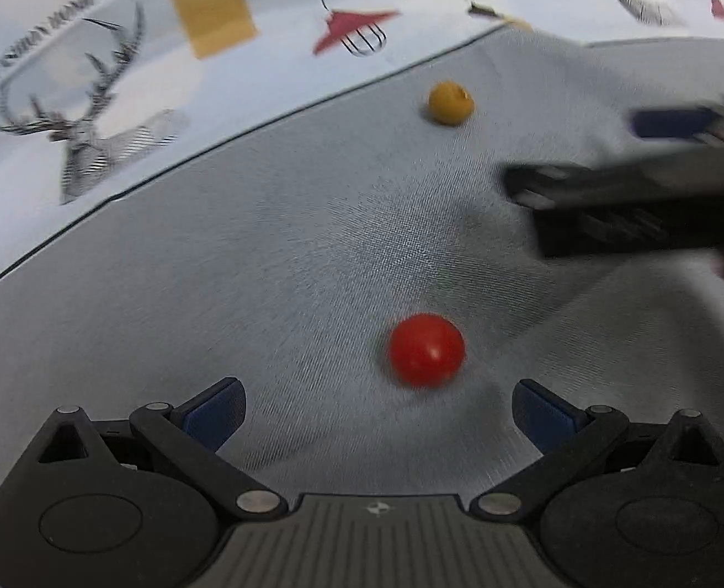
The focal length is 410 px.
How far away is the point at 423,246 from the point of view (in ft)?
0.645

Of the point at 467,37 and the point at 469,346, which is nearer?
the point at 469,346

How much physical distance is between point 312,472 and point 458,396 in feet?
0.220

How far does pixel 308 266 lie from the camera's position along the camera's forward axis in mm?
198

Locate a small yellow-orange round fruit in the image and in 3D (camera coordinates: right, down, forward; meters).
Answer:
[450, 103], at (0.052, -0.114, 0.222)

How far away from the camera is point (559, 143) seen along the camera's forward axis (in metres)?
0.217

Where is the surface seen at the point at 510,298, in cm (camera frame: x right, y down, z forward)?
(6.8, 0.2, 18.0)

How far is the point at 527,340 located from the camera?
16.9cm

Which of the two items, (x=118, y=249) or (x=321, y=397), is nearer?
(x=321, y=397)

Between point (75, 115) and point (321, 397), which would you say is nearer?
point (321, 397)

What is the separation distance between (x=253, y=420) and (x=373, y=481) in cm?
5.7

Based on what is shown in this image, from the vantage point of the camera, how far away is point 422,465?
0.497ft

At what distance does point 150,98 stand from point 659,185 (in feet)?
1.164

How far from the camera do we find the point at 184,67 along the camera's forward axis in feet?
0.968

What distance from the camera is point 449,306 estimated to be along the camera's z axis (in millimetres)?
181

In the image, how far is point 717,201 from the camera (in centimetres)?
7.6

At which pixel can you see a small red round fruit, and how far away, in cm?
[427,351], 15.4 cm

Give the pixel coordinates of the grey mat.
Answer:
(283, 267)

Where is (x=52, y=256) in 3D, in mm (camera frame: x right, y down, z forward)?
(-217, -24, 227)

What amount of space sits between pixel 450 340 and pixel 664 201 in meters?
0.093
